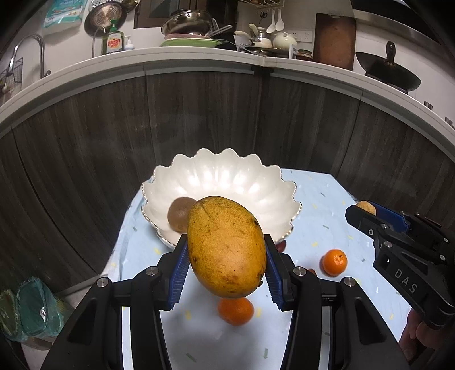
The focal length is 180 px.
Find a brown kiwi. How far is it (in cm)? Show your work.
Pixel: (177, 213)
Endpoints: (174, 230), (185, 196)
Span in the image = √((185 - 174)² + (230 - 196)²) = 36 px
Actual span ≈ 5.8 cm
Distance from the camera = focal length × actual span / span in the image = 180 × 5.8 / 36 = 29.0 cm
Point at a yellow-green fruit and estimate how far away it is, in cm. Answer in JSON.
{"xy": [226, 246], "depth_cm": 8.8}
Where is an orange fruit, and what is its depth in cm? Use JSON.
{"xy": [237, 311], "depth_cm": 17.1}
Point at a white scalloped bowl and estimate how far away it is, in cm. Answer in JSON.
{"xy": [242, 180], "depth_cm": 40.5}
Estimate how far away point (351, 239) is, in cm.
29.0
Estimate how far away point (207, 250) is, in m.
0.09
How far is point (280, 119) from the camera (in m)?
0.59
